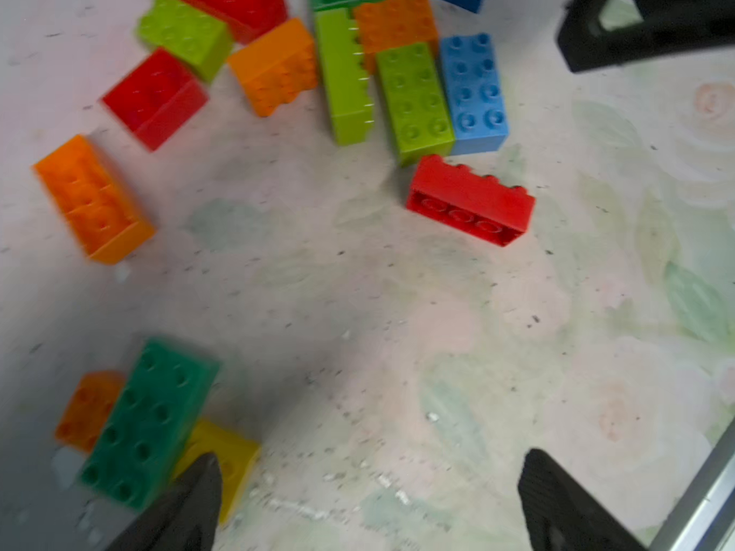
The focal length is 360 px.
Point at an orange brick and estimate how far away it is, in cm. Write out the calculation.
Position in the image: (276, 64)
Opposite edges: (243, 89), (313, 46)
Size in pixels = √((313 − 243)² + (89 − 46)²) = 82 px
Physical size ≈ 4.6 cm
Distance from the camera = focal length × physical size / size in pixels = 360 × 4.6 / 82 = 20.2 cm
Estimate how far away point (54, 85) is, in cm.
23.6
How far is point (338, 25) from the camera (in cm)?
20.5
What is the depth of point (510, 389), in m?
0.199
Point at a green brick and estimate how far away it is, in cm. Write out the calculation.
Position in the image: (416, 107)
Opposite edges: (387, 109), (443, 96)
Size in pixels = √((443 − 387)² + (109 − 96)²) = 57 px
Physical size ≈ 3.3 cm
Distance from the camera = focal length × physical size / size in pixels = 360 × 3.3 / 57 = 20.8 cm
